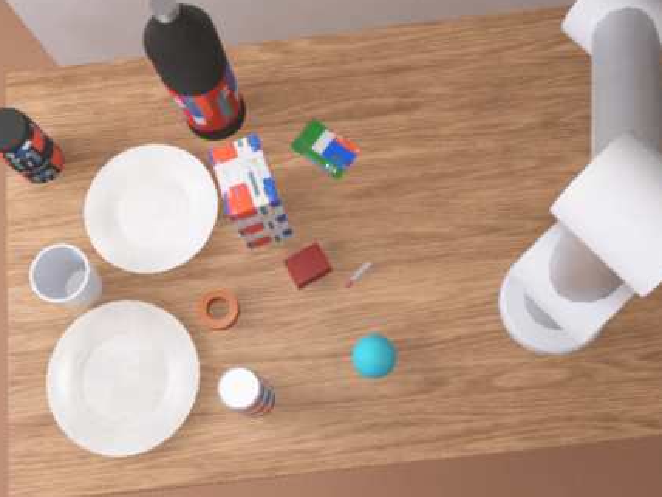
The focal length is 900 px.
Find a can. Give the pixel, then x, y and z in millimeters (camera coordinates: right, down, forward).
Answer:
[246,392], at (-99, 169, 1062)

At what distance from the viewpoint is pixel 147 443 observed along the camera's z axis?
3.846 ft

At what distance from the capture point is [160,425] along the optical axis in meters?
1.181

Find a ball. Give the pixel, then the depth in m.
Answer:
(375,356), 1.140 m

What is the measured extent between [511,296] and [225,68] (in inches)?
18.48

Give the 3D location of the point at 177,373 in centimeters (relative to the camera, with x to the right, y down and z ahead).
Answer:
(-20.4, 16.6, 119.9)

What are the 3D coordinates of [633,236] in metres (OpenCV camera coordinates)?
(0.262, -0.011, 0.778)

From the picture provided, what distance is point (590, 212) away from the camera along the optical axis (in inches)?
31.33

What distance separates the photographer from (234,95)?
1207mm

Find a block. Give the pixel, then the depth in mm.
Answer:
[308,265], 1206 mm

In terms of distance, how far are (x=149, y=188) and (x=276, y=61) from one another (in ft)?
0.857

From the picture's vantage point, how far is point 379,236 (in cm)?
123.6

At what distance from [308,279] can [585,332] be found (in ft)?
1.234

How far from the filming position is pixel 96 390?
120.5 cm

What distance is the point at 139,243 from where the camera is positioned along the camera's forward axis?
1.251 m

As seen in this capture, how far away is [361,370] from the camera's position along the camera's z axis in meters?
1.153
